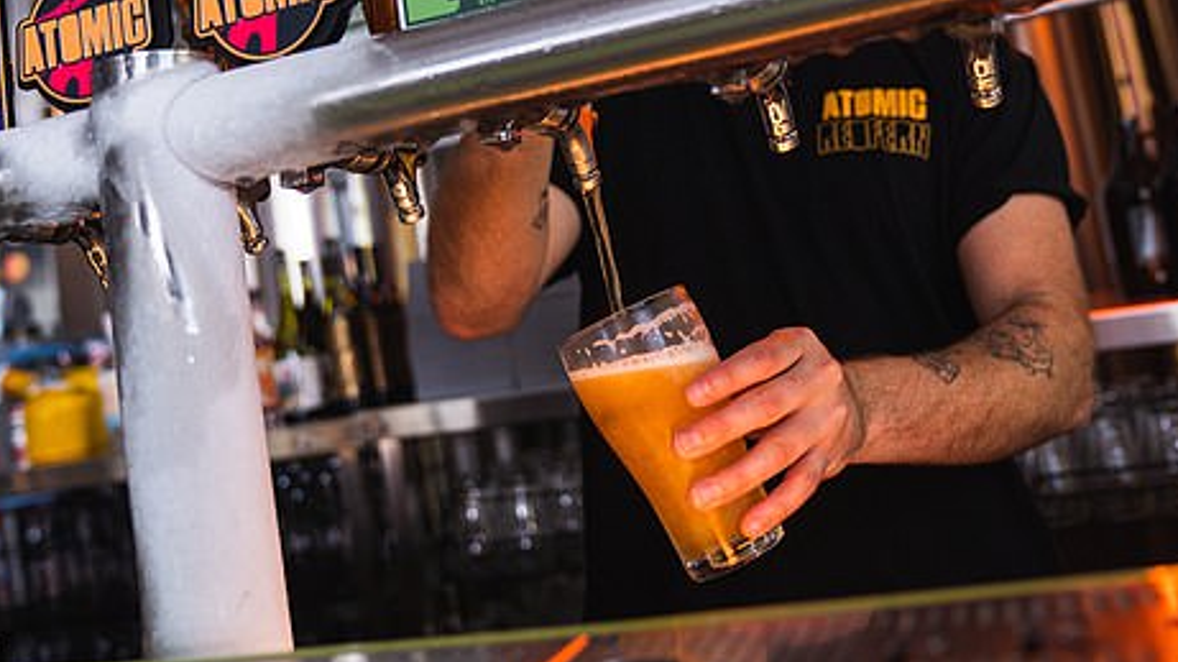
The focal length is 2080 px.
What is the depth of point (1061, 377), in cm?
169.5
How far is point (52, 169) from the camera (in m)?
1.076
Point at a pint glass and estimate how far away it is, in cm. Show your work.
Location: (650, 415)
Endpoints: (617, 313), (721, 573)
Apparent size = √((721 - 617)² + (573 - 313)²) = 280 px
Actual size ≈ 16.8 cm
Depth = focal length · actual size / apparent size = 2080 · 16.8 / 280 = 124.8 cm
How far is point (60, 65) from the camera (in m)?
1.130
